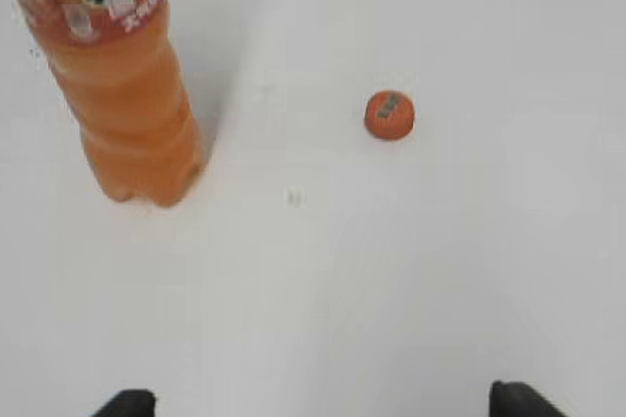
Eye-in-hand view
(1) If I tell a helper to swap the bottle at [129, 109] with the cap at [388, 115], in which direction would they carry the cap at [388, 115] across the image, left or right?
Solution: left
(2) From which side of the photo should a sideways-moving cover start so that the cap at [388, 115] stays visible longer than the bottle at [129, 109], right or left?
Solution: left
